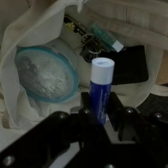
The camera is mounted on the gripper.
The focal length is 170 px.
| the white cap at pixel [102, 72] width across | 2 cm |
| sensor-to-white cap at pixel [102, 72] distance | 14 cm |
| distance from camera to the flat black pouch at pixel [131, 66] | 37 cm |
